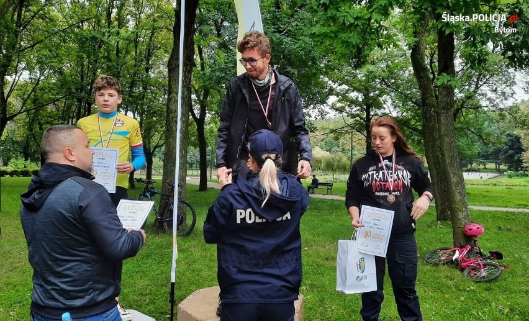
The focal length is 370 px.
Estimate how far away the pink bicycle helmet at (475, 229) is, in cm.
584.4
